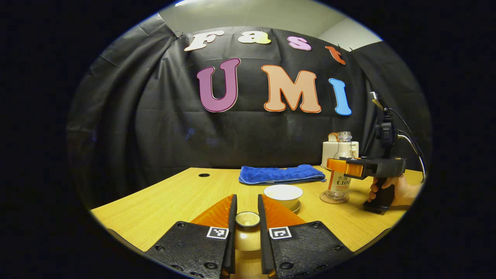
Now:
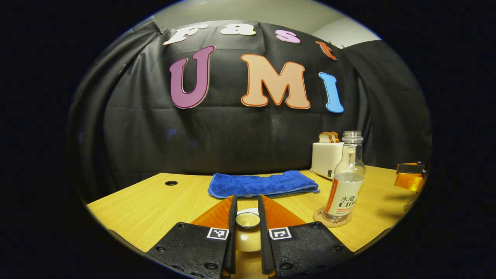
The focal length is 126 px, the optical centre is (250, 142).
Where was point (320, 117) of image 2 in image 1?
[330, 119]
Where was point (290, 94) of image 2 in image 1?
[303, 100]
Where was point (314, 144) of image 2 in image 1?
[324, 143]
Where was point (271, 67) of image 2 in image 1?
[287, 76]
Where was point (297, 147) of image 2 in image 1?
[310, 145]
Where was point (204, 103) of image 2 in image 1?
[232, 108]
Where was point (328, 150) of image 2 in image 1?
[334, 148]
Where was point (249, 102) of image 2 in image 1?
[270, 107]
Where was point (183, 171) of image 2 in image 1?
[212, 166]
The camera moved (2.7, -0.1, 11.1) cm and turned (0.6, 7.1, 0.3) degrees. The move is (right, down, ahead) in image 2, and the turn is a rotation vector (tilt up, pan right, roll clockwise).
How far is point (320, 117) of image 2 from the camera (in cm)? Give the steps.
Match in image 1: (330, 119)
Lens distortion: too large to triangulate
Depth ~ 54.8 cm
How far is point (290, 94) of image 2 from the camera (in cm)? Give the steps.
Match in image 1: (303, 100)
Lens distortion: too large to triangulate
Depth ~ 51.0 cm
